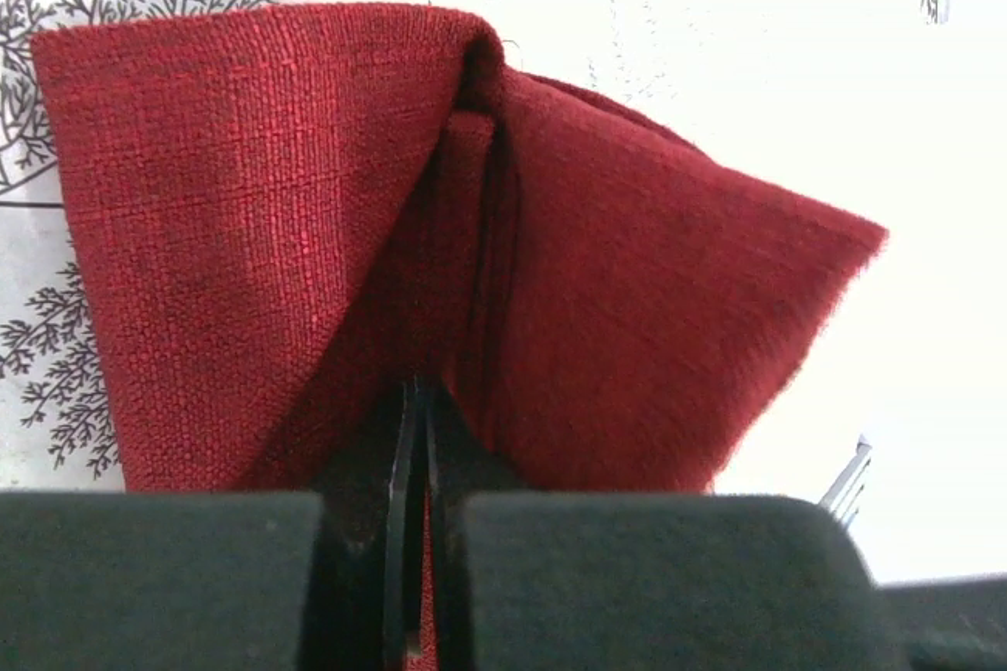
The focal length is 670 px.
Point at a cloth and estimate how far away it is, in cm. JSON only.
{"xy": [370, 207], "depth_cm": 11.0}
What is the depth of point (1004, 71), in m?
0.540
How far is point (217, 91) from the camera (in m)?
0.089
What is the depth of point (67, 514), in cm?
3.4
